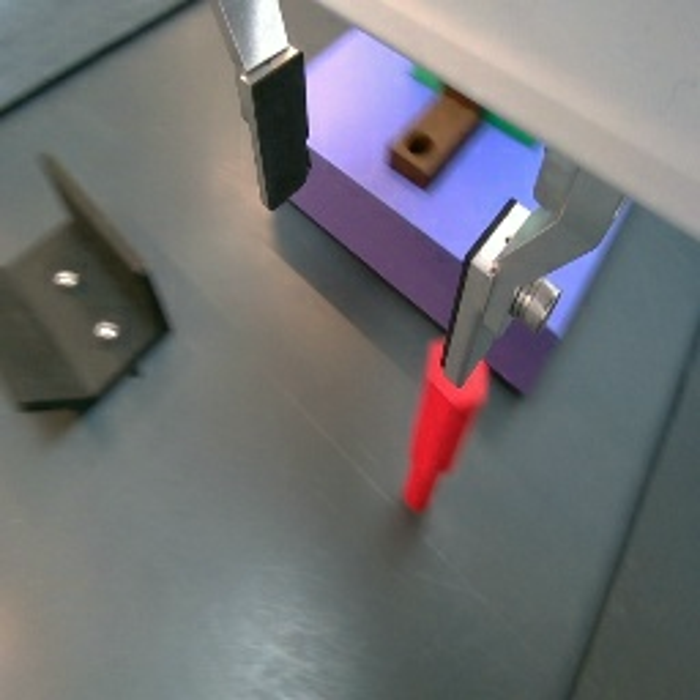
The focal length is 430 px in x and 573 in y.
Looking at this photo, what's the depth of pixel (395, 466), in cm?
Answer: Roughly 24.9 cm.
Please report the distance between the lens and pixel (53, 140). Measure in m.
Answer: Roughly 0.373 m from the viewpoint.
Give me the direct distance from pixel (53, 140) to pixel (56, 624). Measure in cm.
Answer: The distance is about 31.1 cm.
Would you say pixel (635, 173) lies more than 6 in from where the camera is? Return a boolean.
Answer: False
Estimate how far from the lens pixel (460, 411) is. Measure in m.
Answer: It's roughly 0.156 m from the lens.
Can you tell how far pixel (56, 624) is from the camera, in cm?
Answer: About 21.2 cm.
